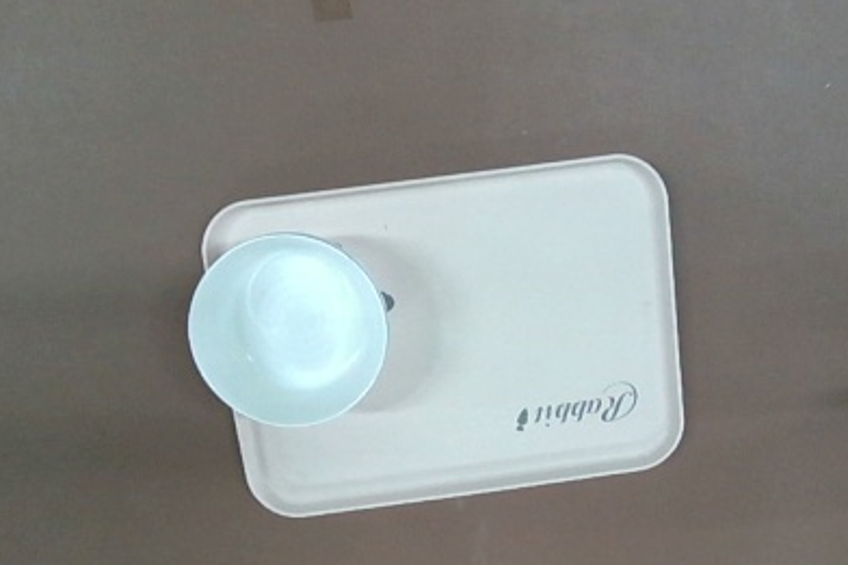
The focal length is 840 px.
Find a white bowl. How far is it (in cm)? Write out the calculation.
Position in the image: (288, 314)
Edges: (189, 330), (386, 330)
Apparent span = 386 - 189 = 197 px
True span: about 12.0 cm
Depth = focal length * true span / apparent span = 840 * 12.0 / 197 = 51.2 cm
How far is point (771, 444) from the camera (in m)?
0.61
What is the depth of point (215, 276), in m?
0.51
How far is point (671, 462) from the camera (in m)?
0.61
